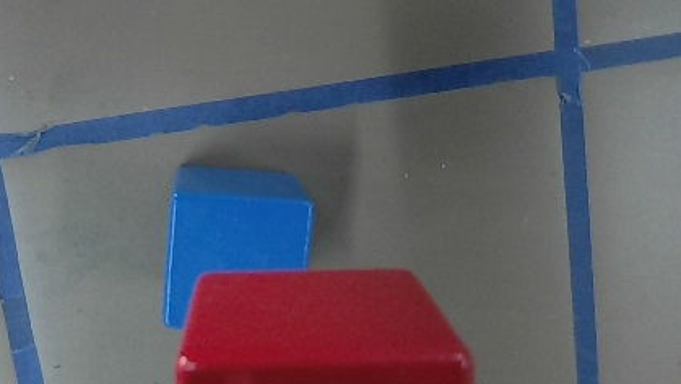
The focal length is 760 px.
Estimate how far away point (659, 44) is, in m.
0.310
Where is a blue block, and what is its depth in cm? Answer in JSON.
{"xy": [239, 220], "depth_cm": 26.0}
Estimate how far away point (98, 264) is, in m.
0.309
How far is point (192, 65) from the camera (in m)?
0.298
